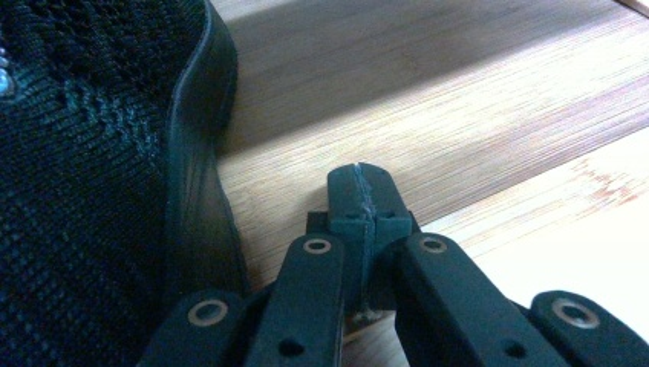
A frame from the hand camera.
Q1. How do the spot at pixel (371, 20) and the spot at pixel (502, 246) compare, which is closer to the camera? Return JSON.
A1. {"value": "spot at pixel (502, 246)"}

Q2. Now determine: the spot at pixel (582, 121) or the spot at pixel (378, 193), which is farther from the camera? Return JSON.
A2. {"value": "spot at pixel (582, 121)"}

Q3. How far off is the spot at pixel (444, 219) from whoever took this picture? (Unit: millimetres) Return JSON.
A3. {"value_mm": 108}

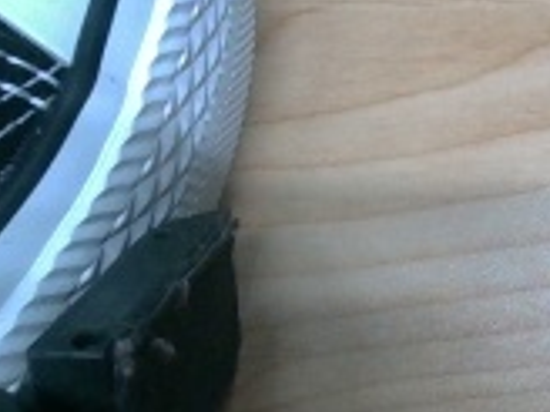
Q4. How do the white sole at (186, 82) and the spot at pixel (538, 65) compare, which is closer to the camera? Return JSON.
A4. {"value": "white sole at (186, 82)"}

Q5. Now determine: the spot at pixel (256, 149) or the spot at pixel (233, 406), which is farther from the camera? Return JSON.
A5. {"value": "spot at pixel (256, 149)"}

Q6. How far off is the spot at pixel (303, 229) from whoever took this picture? (Unit: millimetres) Return JSON.
A6. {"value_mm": 118}

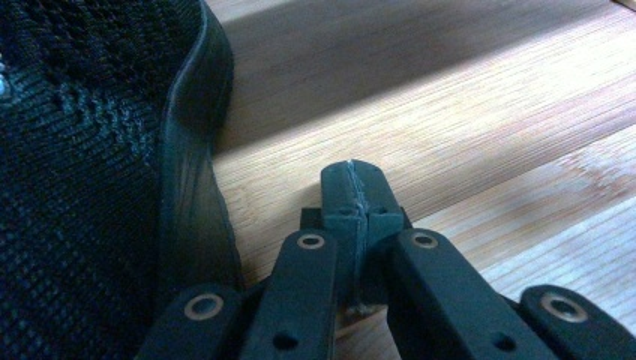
Q7. How do the spot at pixel (354, 141) and the spot at pixel (363, 264) compare, which is closer to the camera? Return JSON.
A7. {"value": "spot at pixel (363, 264)"}

Q8. Now determine: the spot at pixel (393, 201) or the spot at pixel (558, 177), which is farther from the camera? Return JSON.
A8. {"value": "spot at pixel (558, 177)"}

Q9. How far off is the spot at pixel (287, 102) from whoever took this picture? (Unit: millimetres) Return JSON.
A9. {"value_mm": 142}

